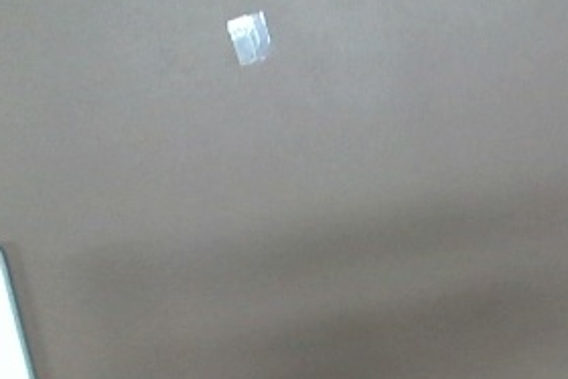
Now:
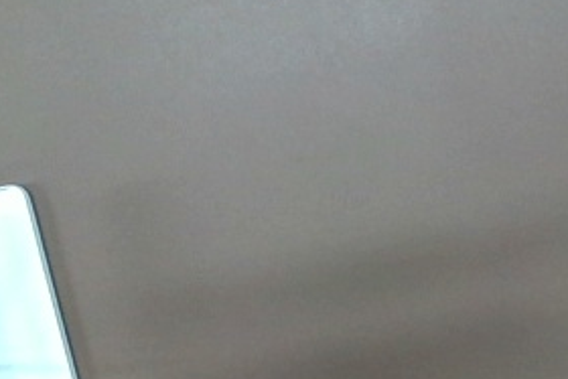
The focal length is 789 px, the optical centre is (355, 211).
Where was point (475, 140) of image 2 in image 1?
[442, 209]
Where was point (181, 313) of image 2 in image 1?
[151, 369]
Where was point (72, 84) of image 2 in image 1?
[45, 145]
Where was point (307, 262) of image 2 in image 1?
[275, 323]
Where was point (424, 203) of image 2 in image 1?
[391, 269]
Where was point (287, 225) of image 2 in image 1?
[256, 287]
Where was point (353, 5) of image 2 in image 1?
[325, 74]
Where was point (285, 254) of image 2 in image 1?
[253, 315]
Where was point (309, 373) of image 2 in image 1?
out of view
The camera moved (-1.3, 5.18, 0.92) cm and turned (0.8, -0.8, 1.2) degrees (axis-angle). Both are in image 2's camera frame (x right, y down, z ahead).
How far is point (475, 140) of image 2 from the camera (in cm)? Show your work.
Same point in image 1: (442, 209)
Lens distortion: small
Corrected for the turn = (442, 209) rotated by (-0.8, 0.8, -1.2) degrees = (453, 218)
Shift in y = 218 - 140 = 78 px
Pixels from centre = 218 - 211 = 7 px
Depth = (focal length · move down - pixels from centre · move ahead) / shift = (789 · 5.18 - 7 · 0.92) / 78 = (4087.02 - 6.44) / 78 = 4080.58 / 78 = 52.3 cm
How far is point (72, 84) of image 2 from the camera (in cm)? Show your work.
Same point in image 1: (45, 145)
Lens distortion: small
Corrected for the turn = (45, 145) rotated by (-0.8, 0.8, -1.2) degrees = (57, 163)
Shift in y = 163 - 84 = 79 px
Pixels from centre = 163 - 211 = -48 px
Depth = (focal length · move down - pixels from centre · move ahead) / shift = (789 · 5.18 - (-48) · 0.92) / 79 = (4087.02 - (-44.16)) / 79 = 4131.18 / 79 = 52.3 cm
